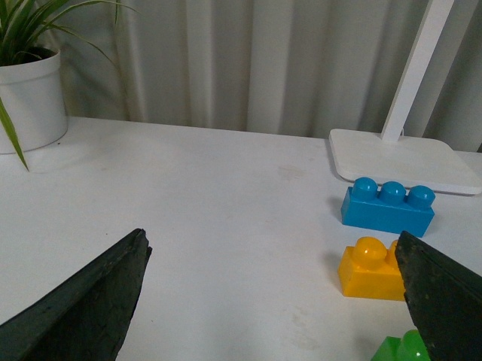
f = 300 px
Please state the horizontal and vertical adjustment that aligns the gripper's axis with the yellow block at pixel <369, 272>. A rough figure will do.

To center the yellow block at pixel <369, 272> on the tool axis, the gripper moves 10 cm right and 13 cm down.

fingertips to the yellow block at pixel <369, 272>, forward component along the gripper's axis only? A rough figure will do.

The forward distance from the fingertips along the gripper's pointing direction to the yellow block at pixel <369, 272> is 11 cm.

